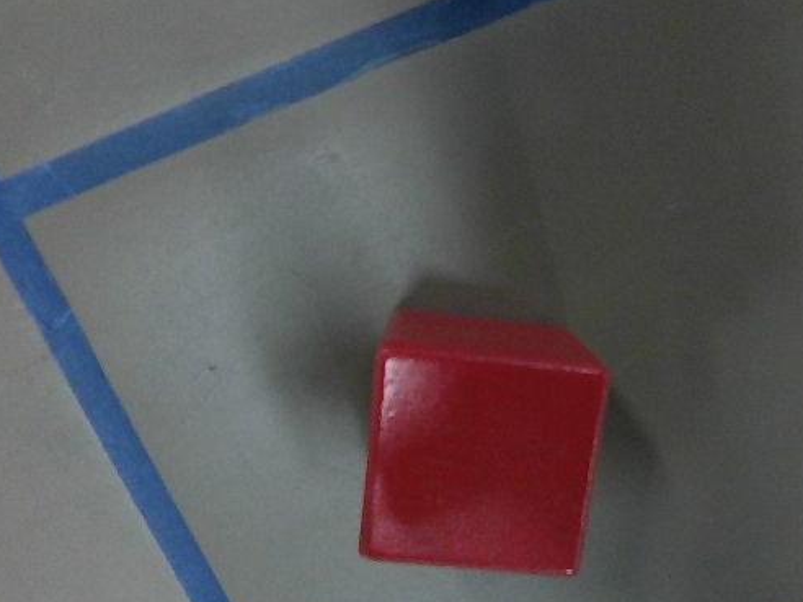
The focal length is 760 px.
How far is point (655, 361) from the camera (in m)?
0.209
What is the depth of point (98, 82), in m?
0.182
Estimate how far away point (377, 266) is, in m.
0.198
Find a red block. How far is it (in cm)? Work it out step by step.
Pixel: (485, 407)
Endpoints: (370, 432), (594, 456)
Span in the image = √((594 - 370)² + (456 - 432)²) = 225 px
Real span ≈ 4.7 cm
Depth = focal length × real span / span in the image = 760 × 4.7 / 225 = 15.9 cm
